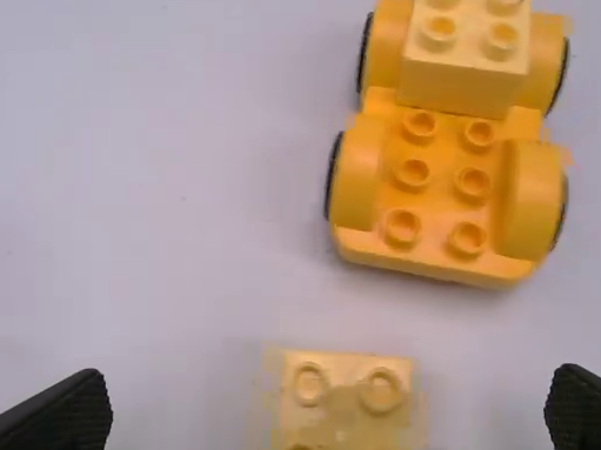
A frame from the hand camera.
Operator: closer to camera: pixel (255, 212) or the loose yellow block at (342, 424)?
Robot: The loose yellow block at (342, 424)
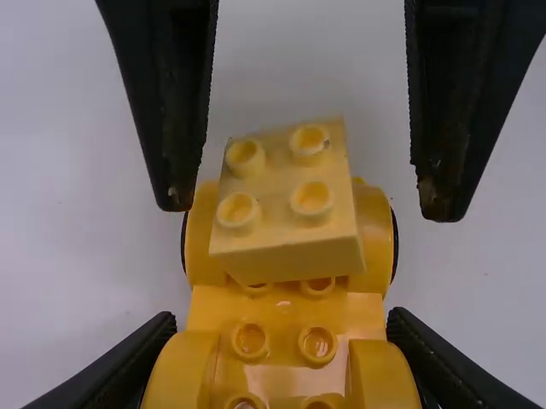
Operator: closer to camera: the pale yellow block at (287, 196) or pixel (237, 134)?
Robot: The pale yellow block at (287, 196)
